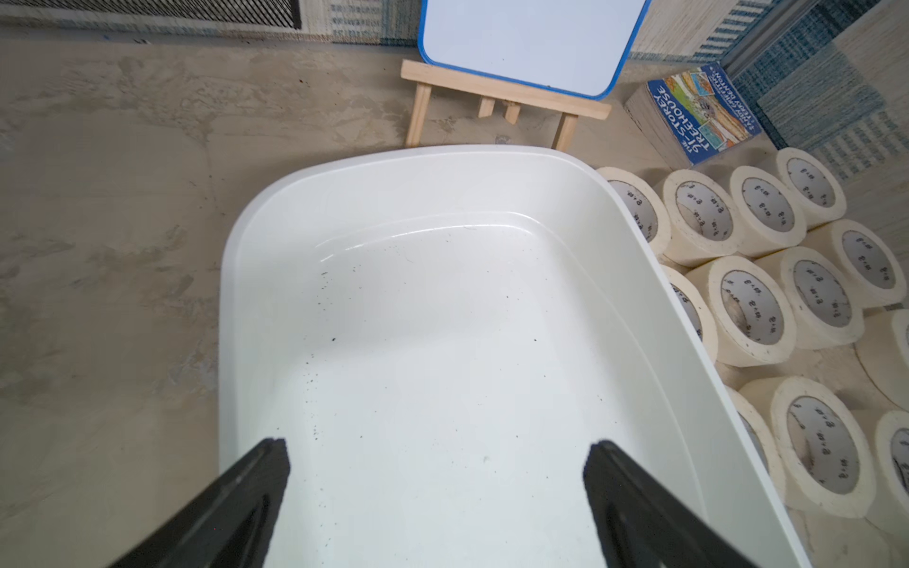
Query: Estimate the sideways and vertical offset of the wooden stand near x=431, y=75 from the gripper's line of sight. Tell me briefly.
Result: Move 9 mm to the left and 110 mm up.
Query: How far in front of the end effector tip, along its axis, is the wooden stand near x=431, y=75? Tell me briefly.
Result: Roughly 279 mm.
